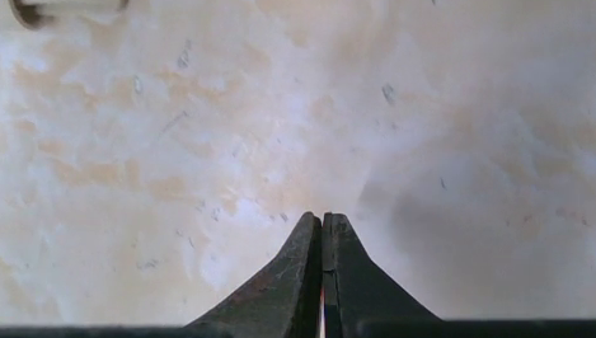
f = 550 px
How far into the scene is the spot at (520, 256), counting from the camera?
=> approximately 14.7cm
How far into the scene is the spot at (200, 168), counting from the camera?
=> approximately 20.1cm
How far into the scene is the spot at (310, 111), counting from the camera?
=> approximately 17.5cm
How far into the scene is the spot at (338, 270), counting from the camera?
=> approximately 10.2cm
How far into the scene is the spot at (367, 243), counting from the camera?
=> approximately 17.1cm
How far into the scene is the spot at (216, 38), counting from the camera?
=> approximately 19.0cm
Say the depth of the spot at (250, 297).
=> approximately 9.0cm
